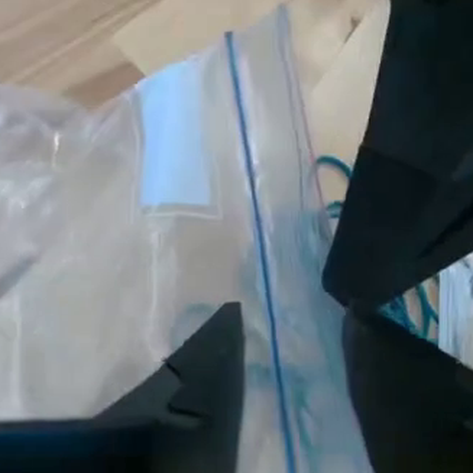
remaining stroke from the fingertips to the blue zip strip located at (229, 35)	178 mm
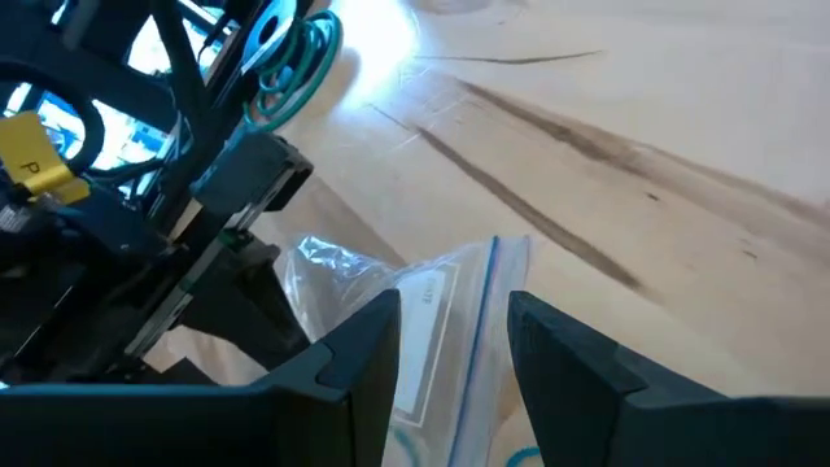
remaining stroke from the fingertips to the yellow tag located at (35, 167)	37 mm
